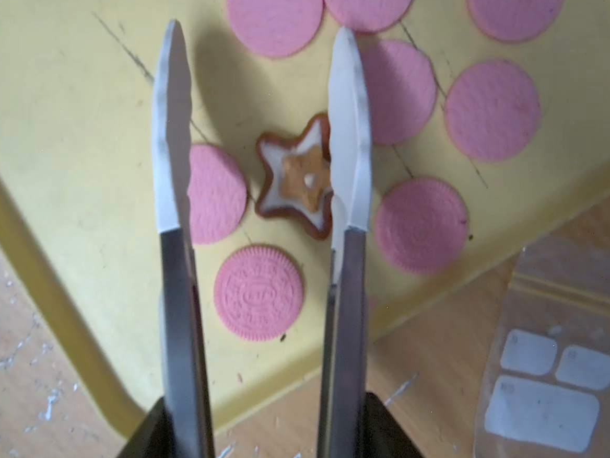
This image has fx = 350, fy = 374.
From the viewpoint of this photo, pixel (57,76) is 5.6 in away.
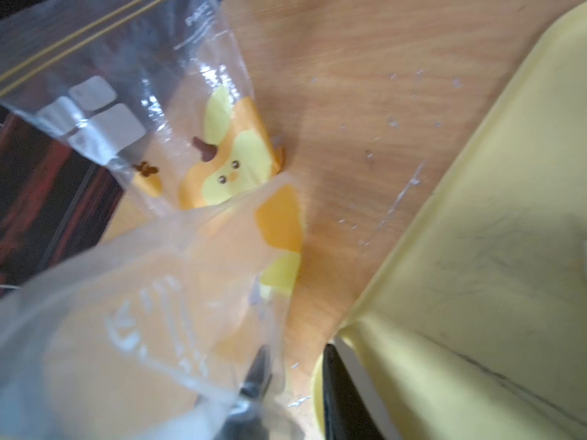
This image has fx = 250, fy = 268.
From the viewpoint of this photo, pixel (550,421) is 4.5 in away.
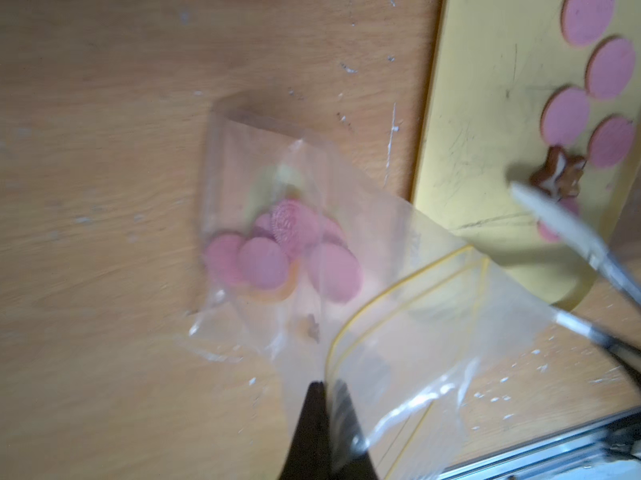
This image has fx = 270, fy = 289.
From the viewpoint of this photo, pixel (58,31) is 6.5 in away.
